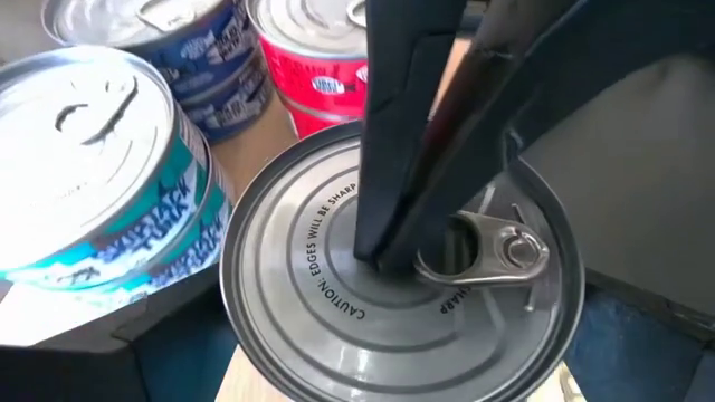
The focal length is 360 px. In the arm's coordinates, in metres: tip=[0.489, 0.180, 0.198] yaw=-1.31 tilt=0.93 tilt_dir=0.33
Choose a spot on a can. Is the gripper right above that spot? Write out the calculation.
Can: pixel (334, 292)
Spot straight below the gripper: (394, 267)
Offset right in the picture ~ -0.014 m
Offset up in the picture ~ -0.017 m
Picture right, in the arm's axes = (cos(yaw), sin(yaw)) = (cos(-1.31), sin(-1.31)) = (0.258, -0.966)
Picture up, in the arm's axes = (-sin(yaw), cos(yaw)) = (0.966, 0.258)
Move = offset right * picture right + offset up * picture up = -0.014 * (0.258, -0.966) + (-0.017) * (0.966, 0.258) = (-0.020, 0.009) m
New position = tip + move = (0.489, 0.180) + (-0.020, 0.009) = (0.469, 0.189) m
Distance to move = sqrt((-0.020)**2 + 0.009**2) = 0.022 m
Lined up (within 0.02 m)? 0.022 >= 0.02, so no
